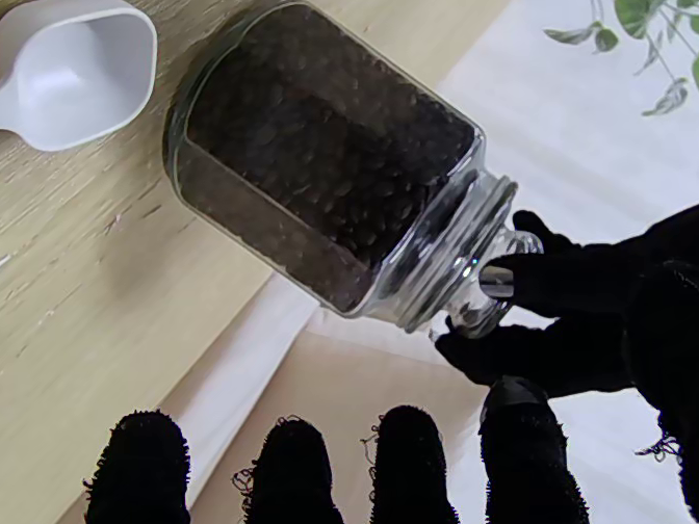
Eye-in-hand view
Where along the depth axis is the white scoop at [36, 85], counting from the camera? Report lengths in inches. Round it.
7 inches
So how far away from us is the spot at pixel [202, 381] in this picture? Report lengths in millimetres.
591 millimetres
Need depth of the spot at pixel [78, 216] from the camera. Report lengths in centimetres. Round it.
25 centimetres
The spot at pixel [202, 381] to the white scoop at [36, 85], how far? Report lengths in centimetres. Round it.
46 centimetres
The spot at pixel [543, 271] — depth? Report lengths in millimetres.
257 millimetres
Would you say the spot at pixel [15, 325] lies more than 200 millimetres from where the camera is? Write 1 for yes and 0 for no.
1
